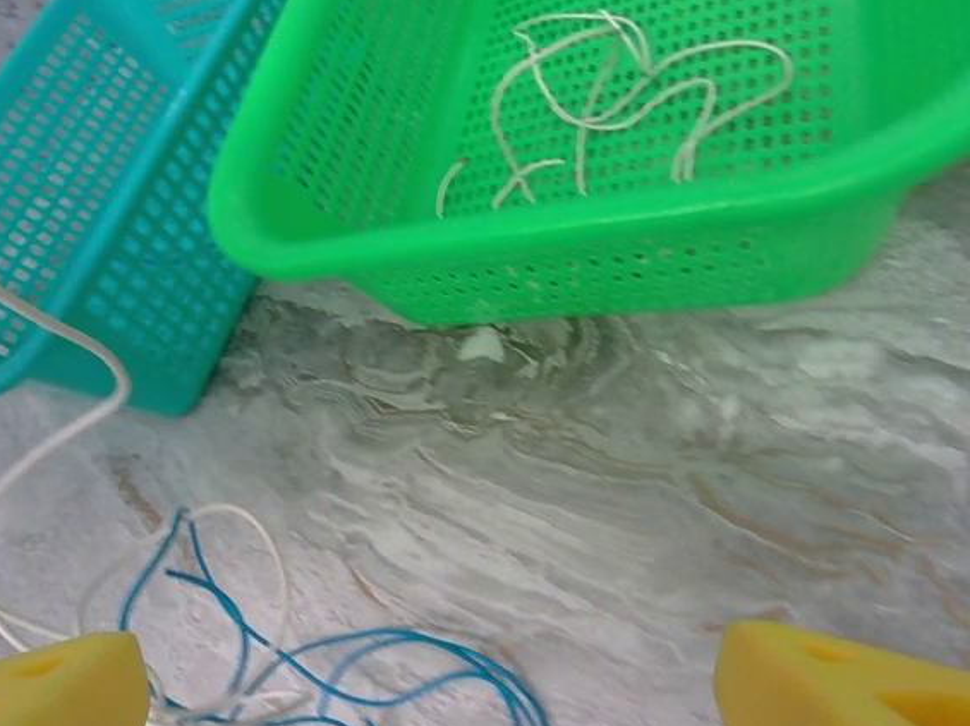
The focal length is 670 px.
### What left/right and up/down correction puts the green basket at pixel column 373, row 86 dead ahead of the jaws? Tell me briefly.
Approximately 0.024 m left and 0.074 m up.

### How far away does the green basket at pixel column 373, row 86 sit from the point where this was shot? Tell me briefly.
0.327 m.

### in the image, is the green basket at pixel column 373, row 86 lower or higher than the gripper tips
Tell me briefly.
The green basket at pixel column 373, row 86 is higher in the image.

